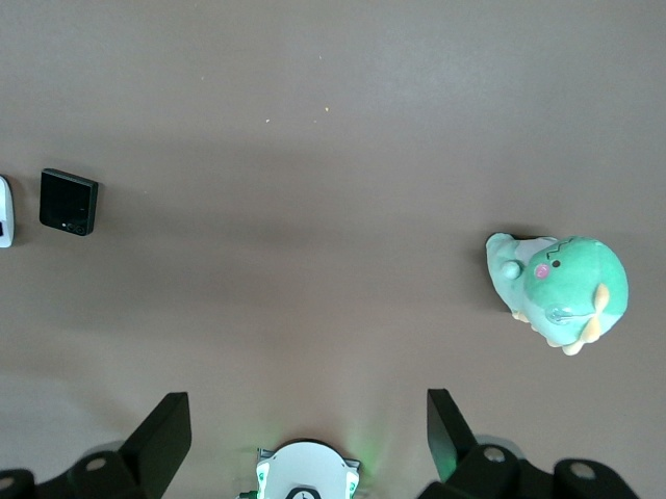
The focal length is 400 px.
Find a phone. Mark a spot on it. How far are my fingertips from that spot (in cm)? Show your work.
Where the fingertips would meet: pixel (308, 397), depth ≈ 16.4 cm
Phone: pixel (68, 203), depth ≈ 56.9 cm
Ahead = object depth - fingertip depth = 56.9 - 16.4 = 40.5 cm
Right of the fingertips ≈ -37.0 cm
Down from the fingertips ≈ -12.8 cm
Total distance = √(ahead² + right² + down²) = √(40.5² + (-37.0)² + (-12.8)²) = 56.3 cm
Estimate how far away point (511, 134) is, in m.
0.531
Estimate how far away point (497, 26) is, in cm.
48.9
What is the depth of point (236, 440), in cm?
72.8
